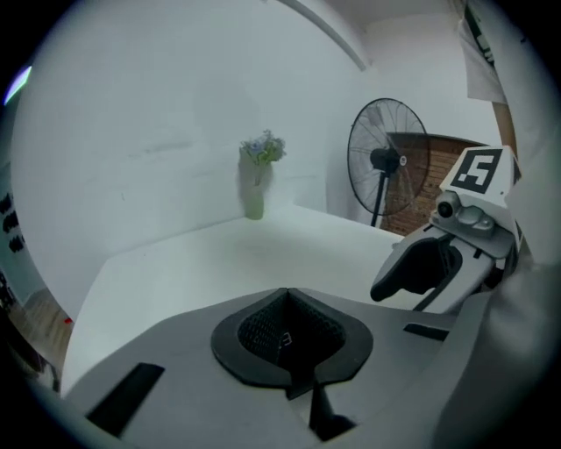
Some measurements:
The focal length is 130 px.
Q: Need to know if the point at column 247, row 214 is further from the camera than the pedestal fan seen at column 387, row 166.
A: no
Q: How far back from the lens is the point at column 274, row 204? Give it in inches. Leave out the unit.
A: 24.1
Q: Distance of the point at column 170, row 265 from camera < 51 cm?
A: yes
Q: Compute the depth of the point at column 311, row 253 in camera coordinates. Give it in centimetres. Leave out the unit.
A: 30.4
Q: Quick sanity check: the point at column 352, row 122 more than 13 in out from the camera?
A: yes
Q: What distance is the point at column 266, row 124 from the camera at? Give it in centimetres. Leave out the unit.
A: 46.5
